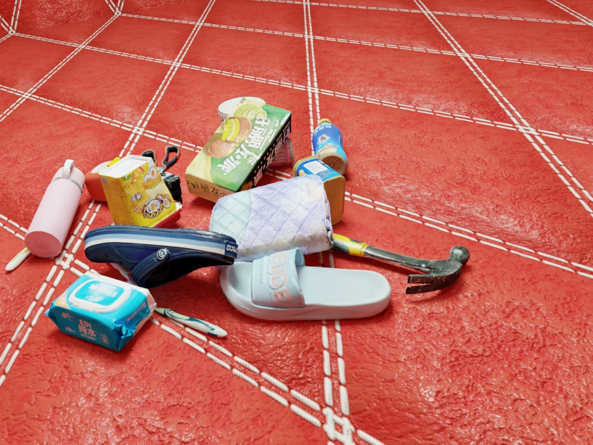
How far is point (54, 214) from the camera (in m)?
1.01
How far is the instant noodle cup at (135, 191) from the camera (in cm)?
100.1
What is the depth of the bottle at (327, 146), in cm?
119.1
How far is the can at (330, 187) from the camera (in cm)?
99.1
